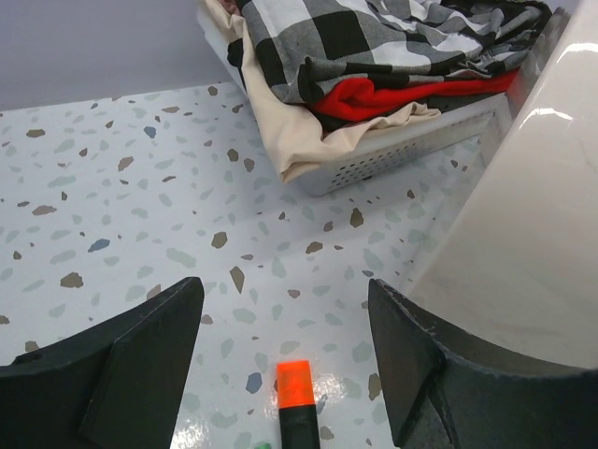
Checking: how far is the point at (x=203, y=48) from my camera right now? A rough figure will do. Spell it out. Forty-seven centimetres.
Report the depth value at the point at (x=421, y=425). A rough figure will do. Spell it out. Nine centimetres.
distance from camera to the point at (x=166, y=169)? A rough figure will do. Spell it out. Thirty-nine centimetres.
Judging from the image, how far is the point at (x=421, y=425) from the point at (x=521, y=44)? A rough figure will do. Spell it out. Thirty-eight centimetres.
